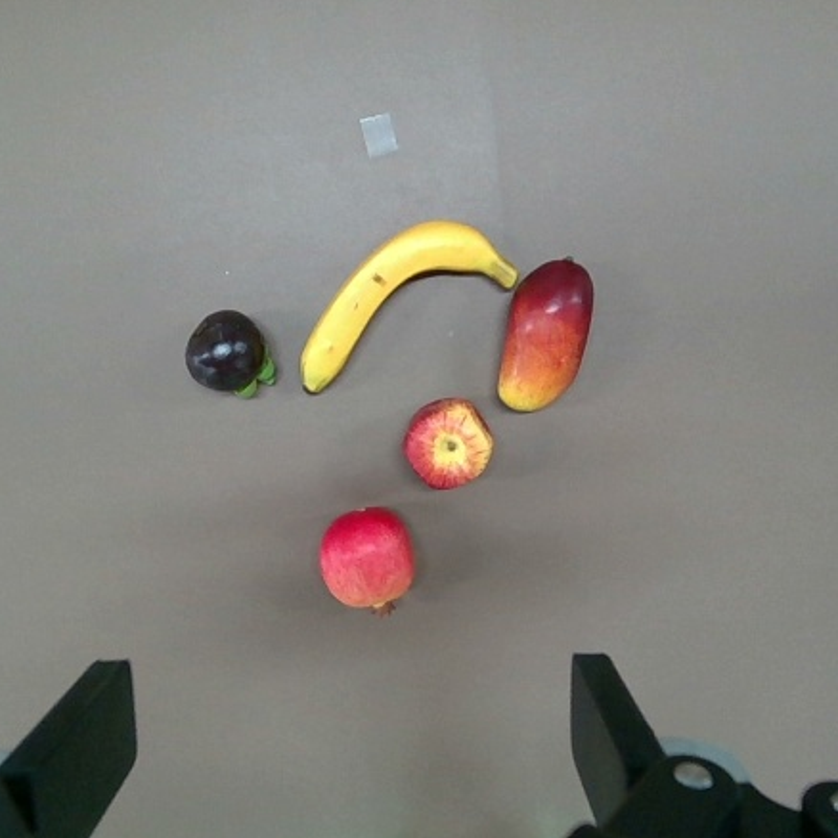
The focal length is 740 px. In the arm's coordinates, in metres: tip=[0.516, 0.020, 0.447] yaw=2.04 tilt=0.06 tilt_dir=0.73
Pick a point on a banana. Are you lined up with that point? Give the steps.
Banana: pixel (439, 245)
Spot straight below the gripper: (383, 391)
Offset right in the image: about 0.045 m
Offset up in the image: about 0.115 m
Image right, in the arm's axes = (cos(yaw), sin(yaw)) = (cos(2.04), sin(2.04)) = (-0.452, 0.892)
Image up, in the arm's axes = (-sin(yaw), cos(yaw)) = (-0.892, -0.452)
Move = offset right * image right + offset up * image up = 0.045 * (-0.452, 0.892) + 0.115 * (-0.892, -0.452) = (-0.123, -0.012) m
Goal = tip + move = (0.516, 0.020) + (-0.123, -0.012) = (0.393, 0.008) m
Length of the move = sqrt((-0.123)^2 + (-0.012)^2) = 0.124 m
Lined up (within 0.02 m)? 0.124 >= 0.02, so no
